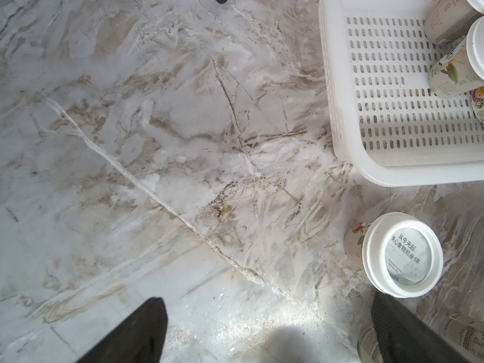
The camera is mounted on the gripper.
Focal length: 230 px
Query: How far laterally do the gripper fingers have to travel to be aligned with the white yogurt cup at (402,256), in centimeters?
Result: 12.1 right
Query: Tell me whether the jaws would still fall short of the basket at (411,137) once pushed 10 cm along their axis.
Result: Yes.
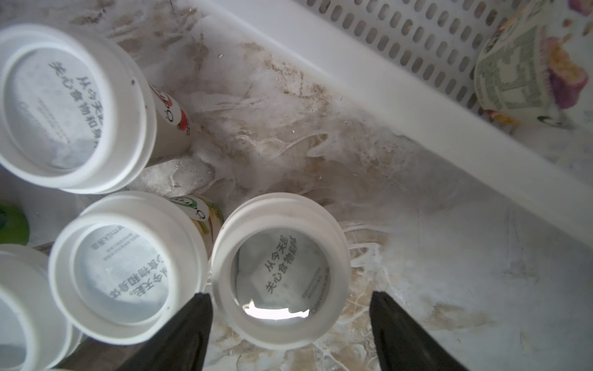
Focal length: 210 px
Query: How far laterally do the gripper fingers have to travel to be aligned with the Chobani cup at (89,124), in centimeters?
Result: 10.0 left
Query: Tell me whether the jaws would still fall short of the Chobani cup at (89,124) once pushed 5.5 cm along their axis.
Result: No.
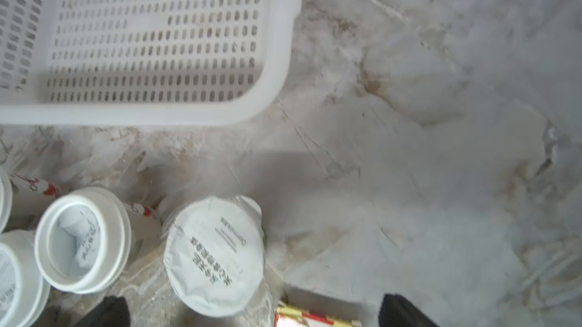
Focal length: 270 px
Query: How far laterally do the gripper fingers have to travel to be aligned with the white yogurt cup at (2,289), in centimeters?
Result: 20.3 left
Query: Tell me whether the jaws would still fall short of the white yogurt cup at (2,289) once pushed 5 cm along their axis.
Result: Yes.
